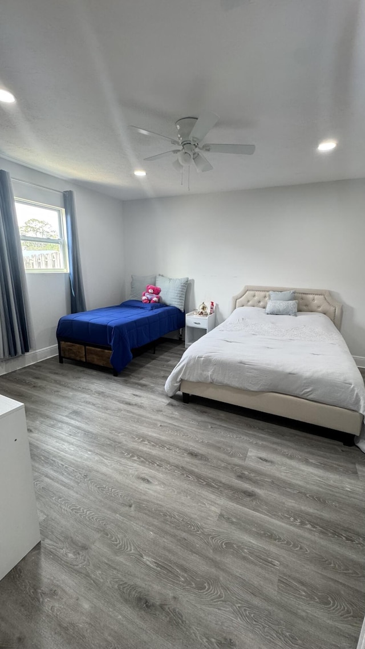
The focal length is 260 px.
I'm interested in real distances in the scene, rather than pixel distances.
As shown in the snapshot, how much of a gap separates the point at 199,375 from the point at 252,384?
0.49 meters

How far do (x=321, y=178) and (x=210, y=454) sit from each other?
368cm

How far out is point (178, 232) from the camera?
4.61 meters

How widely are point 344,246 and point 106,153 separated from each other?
3285 mm

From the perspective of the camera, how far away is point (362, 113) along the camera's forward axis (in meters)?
1.93

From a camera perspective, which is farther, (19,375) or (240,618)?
(19,375)

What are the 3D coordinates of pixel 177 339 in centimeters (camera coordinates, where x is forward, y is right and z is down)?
(490, -9, 27)

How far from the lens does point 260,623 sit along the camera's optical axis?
3.40 feet

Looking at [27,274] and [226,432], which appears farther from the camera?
[27,274]

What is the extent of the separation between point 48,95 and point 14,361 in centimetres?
286

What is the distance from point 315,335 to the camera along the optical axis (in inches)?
114

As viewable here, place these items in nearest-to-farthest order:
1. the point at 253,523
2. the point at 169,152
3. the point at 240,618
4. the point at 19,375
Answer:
the point at 240,618
the point at 253,523
the point at 169,152
the point at 19,375

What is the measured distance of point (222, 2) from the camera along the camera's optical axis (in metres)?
1.13

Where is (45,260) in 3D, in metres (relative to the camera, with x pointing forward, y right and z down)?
(3.73, -1.96, -0.92)

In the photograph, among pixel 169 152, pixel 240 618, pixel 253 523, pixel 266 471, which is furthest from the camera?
pixel 169 152

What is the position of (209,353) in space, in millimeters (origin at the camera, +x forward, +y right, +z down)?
(2445, 254, 276)

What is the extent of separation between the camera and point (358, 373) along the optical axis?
6.77 feet

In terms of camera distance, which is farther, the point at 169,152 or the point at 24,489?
the point at 169,152

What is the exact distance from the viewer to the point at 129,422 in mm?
2307

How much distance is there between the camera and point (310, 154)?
8.73ft

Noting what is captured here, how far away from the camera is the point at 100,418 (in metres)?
2.37

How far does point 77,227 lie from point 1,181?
121 cm

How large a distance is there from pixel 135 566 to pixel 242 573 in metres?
0.50
